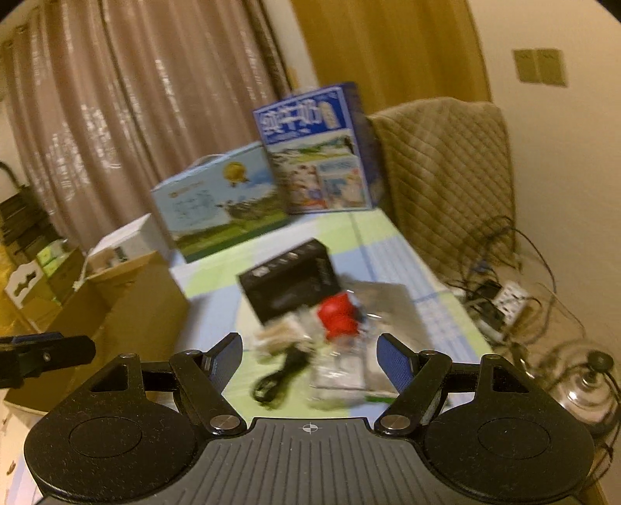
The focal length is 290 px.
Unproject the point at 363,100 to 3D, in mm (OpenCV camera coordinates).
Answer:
(128, -415, 617)

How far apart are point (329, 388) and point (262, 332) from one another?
141 mm

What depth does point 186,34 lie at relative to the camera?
1.034 m

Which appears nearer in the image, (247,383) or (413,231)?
(247,383)

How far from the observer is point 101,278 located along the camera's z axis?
18.44 inches

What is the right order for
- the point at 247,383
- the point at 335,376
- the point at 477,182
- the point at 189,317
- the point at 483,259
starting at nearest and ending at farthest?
the point at 335,376 → the point at 247,383 → the point at 189,317 → the point at 477,182 → the point at 483,259

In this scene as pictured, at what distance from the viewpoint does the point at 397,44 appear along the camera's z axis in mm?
541

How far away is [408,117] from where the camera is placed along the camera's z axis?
0.610m

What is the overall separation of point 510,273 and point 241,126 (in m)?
1.364

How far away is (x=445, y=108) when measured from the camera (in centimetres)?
60.2

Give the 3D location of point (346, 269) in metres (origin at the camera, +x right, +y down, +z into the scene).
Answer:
(0.057, 0.001, 0.469)

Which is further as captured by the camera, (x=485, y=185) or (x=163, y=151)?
(x=163, y=151)

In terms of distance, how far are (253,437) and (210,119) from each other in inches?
63.49

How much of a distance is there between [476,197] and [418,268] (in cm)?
46.4

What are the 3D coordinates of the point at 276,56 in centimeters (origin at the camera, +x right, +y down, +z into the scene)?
(-16.7, -104.6, 113.8)

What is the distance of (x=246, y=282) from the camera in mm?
373

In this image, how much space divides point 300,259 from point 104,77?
5.558ft

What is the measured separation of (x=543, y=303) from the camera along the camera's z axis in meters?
0.610

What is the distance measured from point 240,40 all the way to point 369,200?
1192 millimetres

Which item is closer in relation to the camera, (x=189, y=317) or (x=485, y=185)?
(x=189, y=317)

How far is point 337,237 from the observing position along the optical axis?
562 millimetres

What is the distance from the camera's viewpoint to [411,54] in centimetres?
55.7

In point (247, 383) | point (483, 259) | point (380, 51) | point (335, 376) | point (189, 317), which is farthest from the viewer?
point (483, 259)
